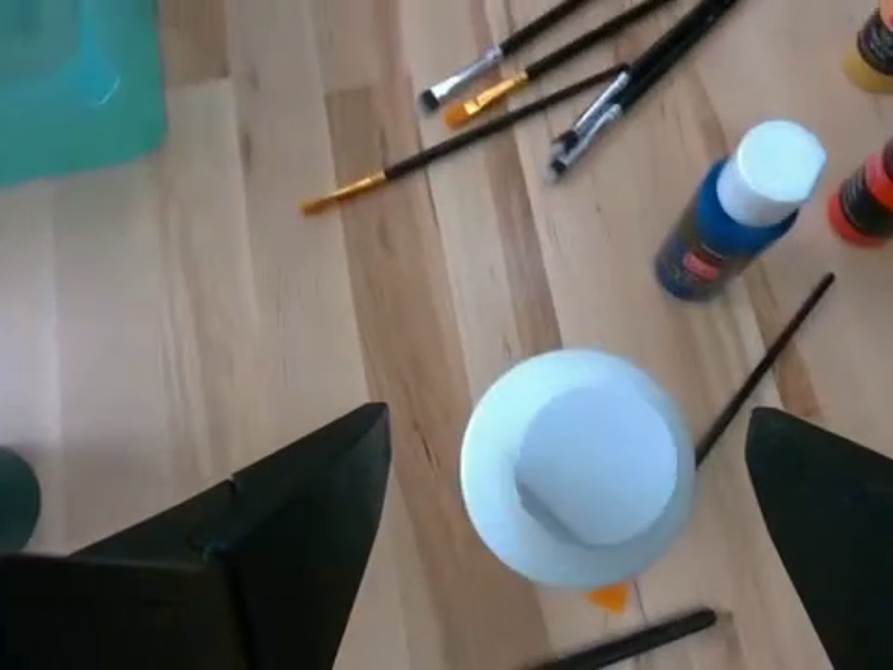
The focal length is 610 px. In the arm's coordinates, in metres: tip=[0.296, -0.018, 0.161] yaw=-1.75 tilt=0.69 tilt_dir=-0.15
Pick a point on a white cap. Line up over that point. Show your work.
White cap: pixel (581, 464)
Where the gripper would land: (573, 446)
Gap right in the image ≈ 0.002 m
Gap up in the image ≈ -0.004 m
Image right, in the arm's axes = (cos(yaw), sin(yaw)) = (cos(-1.75), sin(-1.75)) = (-0.178, -0.984)
Image up, in the arm's axes = (-sin(yaw), cos(yaw)) = (0.984, -0.178)
Move = gap right × image right + gap up × image up = 0.002 × (-0.178, -0.984) + (-0.004) × (0.984, -0.178) = (-0.004, -0.001) m
Target = tip + move = (0.296, -0.018) + (-0.004, -0.001) = (0.292, -0.019) m
Length of the move = √((-0.004)² + (-0.001)²) = 0.004 m
Lined up before the move (within 0.02 m)? 0.004 < 0.02, so yes
